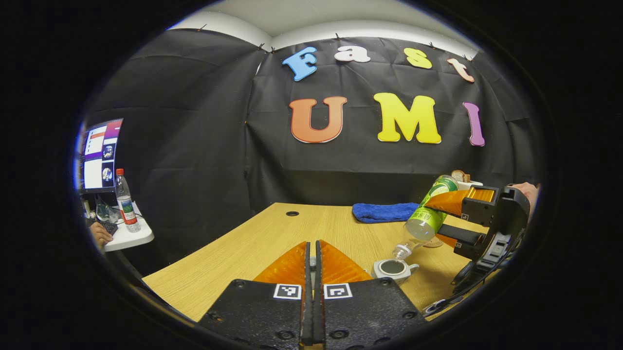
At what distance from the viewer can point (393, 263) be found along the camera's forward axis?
18.3 centimetres

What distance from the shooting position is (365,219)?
1.604 feet

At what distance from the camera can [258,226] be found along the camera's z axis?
1.487 feet

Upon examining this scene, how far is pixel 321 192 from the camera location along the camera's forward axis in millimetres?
730

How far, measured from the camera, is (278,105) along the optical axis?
0.778 metres

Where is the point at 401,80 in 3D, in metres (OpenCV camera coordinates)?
(0.477, -0.591, 0.566)

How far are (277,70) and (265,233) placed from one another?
1073 millimetres

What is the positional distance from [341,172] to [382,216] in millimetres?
286

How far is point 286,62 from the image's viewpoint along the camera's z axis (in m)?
0.782

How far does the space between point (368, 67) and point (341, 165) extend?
68.0 centimetres

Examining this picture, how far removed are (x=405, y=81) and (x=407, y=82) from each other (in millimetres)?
12

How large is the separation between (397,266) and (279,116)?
34.06 inches

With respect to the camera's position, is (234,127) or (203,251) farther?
(234,127)

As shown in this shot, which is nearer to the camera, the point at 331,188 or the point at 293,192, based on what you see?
the point at 331,188

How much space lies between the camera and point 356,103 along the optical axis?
2.189ft

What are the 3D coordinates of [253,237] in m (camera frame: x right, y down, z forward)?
(-0.157, 0.182, 0.370)

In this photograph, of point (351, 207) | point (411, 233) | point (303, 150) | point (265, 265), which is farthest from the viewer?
point (303, 150)

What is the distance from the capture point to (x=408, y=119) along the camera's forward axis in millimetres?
578

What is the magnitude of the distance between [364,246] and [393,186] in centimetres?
39.9

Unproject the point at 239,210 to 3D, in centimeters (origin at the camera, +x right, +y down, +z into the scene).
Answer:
(-39.6, 19.8, 76.0)

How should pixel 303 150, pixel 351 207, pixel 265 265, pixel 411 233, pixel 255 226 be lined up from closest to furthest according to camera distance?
pixel 411 233
pixel 265 265
pixel 255 226
pixel 351 207
pixel 303 150

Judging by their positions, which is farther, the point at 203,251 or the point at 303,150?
the point at 303,150

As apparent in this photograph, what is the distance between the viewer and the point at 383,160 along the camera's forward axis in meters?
0.628
